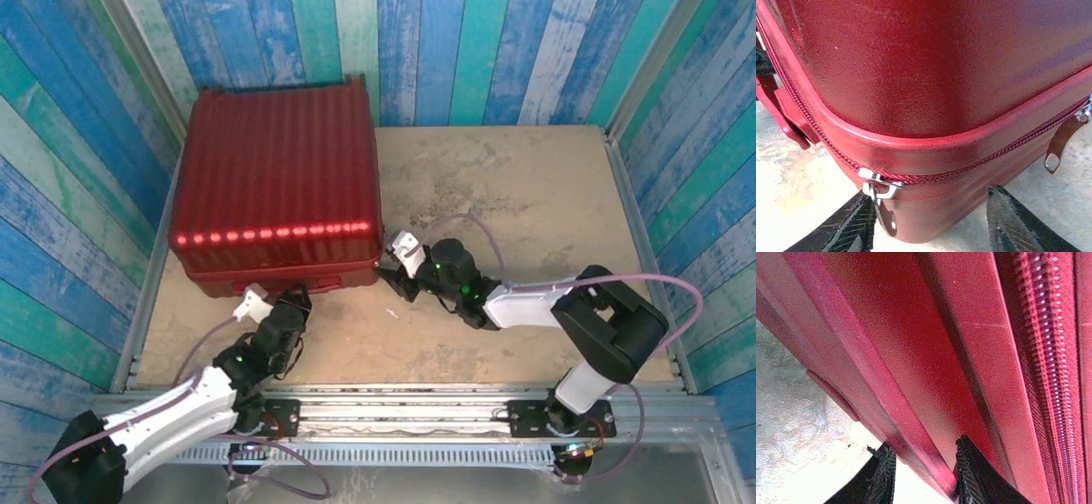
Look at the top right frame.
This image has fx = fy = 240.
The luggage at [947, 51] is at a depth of 49mm.
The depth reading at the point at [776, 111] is 183mm.
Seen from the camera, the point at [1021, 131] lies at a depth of 87mm.
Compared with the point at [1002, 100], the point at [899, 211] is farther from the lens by 38mm.
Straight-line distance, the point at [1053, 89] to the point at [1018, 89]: 21mm.
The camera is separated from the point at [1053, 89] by 82mm.
